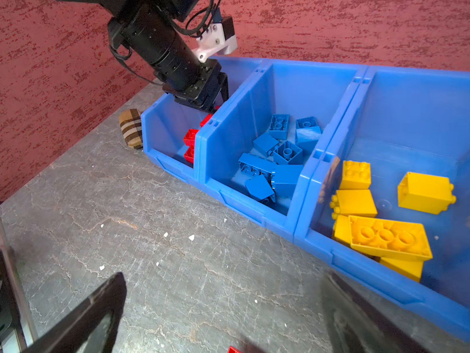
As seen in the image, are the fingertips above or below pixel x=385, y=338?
In the image, the fingertips are above pixel x=385, y=338.
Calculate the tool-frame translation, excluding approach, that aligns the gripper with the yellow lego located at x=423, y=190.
To line the gripper up with the yellow lego located at x=423, y=190 in its own frame, it should move 24.3 cm to the right and 3.5 cm down.
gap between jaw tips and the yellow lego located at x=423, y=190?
The yellow lego located at x=423, y=190 is 28.4 cm away.
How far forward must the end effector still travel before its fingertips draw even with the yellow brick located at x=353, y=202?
14.5 cm along the approach axis.
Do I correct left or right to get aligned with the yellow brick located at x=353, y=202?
The yellow brick located at x=353, y=202? right.
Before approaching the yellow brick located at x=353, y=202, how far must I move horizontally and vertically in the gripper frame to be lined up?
Go 16.6 cm to the right and 5.4 cm down.
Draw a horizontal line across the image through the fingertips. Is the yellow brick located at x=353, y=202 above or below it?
The yellow brick located at x=353, y=202 appears above the fingertips in the image.
